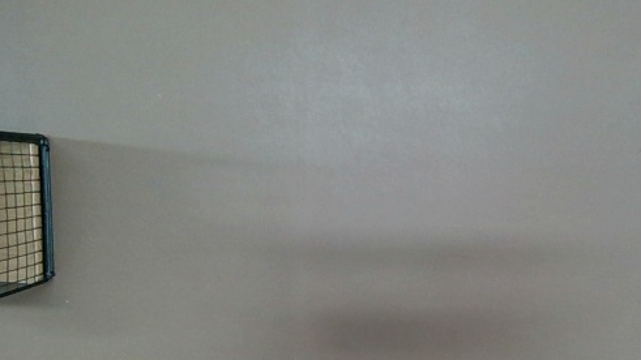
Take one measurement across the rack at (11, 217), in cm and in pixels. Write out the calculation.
Physical size ~ 16.6 cm
Edges: (13, 132), (13, 292)
Size in pixels = 292 - 132 = 160 px
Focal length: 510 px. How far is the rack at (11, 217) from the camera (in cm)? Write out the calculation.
Depth = focal length * physical size / size in pixels = 510 * 16.6 / 160 = 52.9 cm
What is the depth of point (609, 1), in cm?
51.0
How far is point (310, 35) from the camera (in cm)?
51.6
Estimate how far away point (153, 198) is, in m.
0.546
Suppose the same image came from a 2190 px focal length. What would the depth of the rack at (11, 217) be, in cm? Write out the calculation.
Depth = focal length * physical size / size in pixels = 2190 * 16.6 / 160 = 227.2 cm
